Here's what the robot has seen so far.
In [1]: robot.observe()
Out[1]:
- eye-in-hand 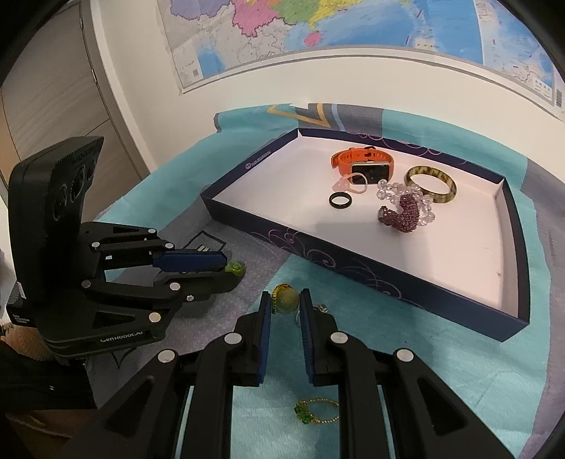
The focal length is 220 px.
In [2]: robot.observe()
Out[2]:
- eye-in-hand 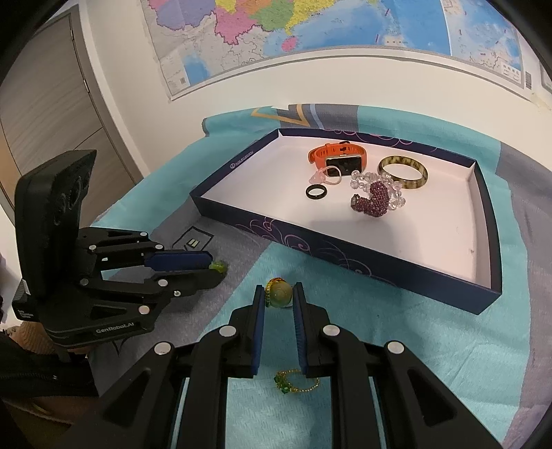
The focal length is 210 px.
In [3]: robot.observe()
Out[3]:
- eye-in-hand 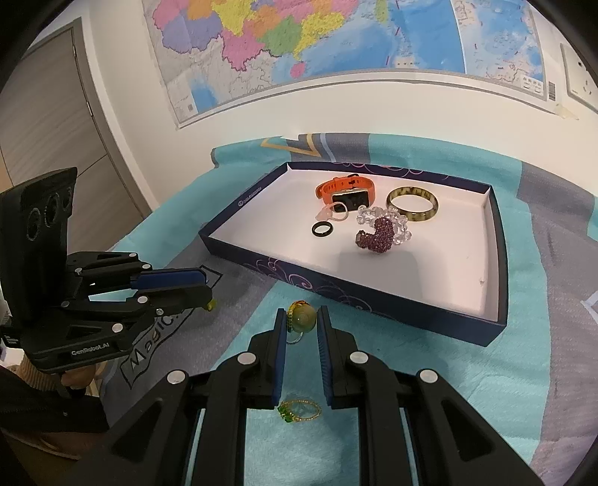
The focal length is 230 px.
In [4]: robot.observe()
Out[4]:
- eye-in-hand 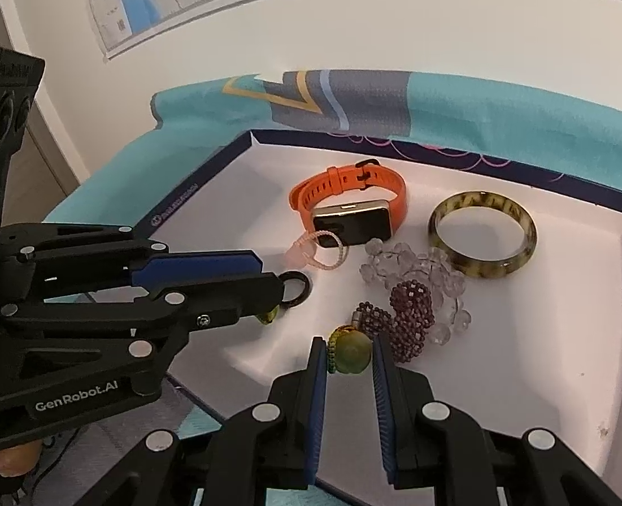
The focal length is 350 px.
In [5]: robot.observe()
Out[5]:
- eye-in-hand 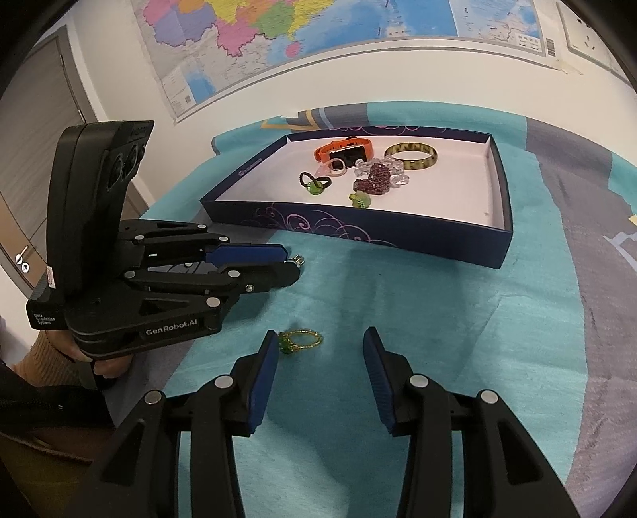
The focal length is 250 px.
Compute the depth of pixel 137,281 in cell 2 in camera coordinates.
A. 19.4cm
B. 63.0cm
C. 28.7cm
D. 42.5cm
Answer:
A
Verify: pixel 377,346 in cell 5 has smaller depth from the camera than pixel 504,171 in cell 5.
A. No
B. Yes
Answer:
B
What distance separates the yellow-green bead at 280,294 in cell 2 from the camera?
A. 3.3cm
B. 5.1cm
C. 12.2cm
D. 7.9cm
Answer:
C
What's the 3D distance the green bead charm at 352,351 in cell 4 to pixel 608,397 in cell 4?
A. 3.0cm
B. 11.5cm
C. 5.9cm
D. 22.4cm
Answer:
B
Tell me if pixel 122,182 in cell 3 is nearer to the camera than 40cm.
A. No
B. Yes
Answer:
A
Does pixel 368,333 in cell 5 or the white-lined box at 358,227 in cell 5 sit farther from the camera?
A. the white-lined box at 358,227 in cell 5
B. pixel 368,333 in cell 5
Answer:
A
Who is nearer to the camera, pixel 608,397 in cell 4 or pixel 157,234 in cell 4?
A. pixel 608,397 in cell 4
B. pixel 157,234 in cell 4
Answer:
A
